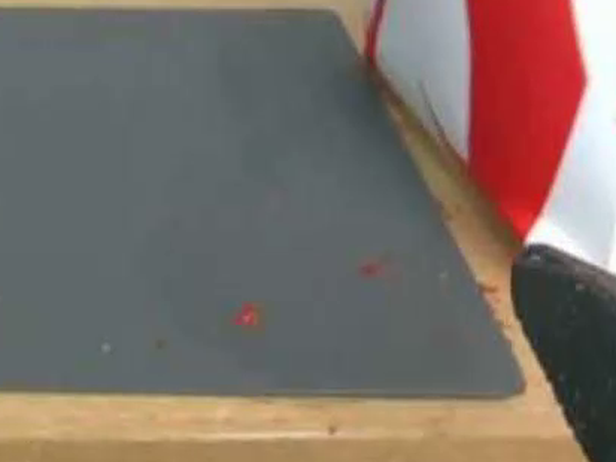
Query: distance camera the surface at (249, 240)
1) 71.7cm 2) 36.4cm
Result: 2)
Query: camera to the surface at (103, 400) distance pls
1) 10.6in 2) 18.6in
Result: 1)
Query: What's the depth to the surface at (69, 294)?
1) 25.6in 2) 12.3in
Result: 2)
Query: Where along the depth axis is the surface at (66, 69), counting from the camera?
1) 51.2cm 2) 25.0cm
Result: 1)
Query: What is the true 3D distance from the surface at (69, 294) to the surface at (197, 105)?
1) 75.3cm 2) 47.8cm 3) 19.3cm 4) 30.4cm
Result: 3)
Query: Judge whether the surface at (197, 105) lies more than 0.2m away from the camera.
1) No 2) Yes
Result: 2)
